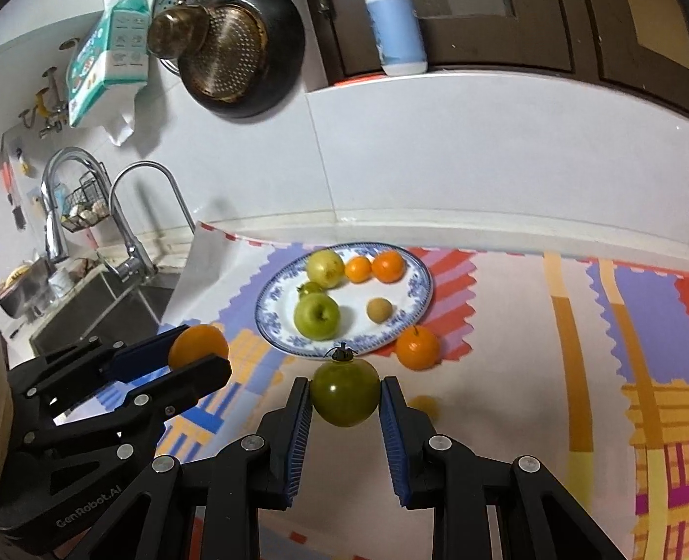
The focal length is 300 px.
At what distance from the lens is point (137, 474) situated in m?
0.07

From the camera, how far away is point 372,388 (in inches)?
4.18

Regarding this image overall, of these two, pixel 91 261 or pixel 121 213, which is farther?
pixel 91 261

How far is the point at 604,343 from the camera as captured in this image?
225 millimetres

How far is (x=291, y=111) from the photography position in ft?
1.24

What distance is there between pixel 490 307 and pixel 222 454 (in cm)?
31.0

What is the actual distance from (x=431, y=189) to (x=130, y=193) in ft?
2.39

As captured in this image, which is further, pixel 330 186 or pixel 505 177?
pixel 330 186

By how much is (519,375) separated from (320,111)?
1.286 ft

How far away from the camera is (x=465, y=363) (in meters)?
0.26

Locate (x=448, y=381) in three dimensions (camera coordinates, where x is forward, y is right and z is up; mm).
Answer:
(246, 92, -89)

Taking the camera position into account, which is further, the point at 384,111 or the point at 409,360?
the point at 384,111

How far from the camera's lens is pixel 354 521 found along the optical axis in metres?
0.16

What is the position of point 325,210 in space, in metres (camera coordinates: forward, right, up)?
(0.468, -0.030, 0.109)

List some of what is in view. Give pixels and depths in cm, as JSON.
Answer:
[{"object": "green tomato", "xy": [344, 392], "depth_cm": 10.3}]

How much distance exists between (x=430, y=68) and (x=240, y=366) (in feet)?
1.47

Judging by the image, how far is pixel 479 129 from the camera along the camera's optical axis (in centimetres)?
30.8

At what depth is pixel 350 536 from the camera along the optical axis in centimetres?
15.2
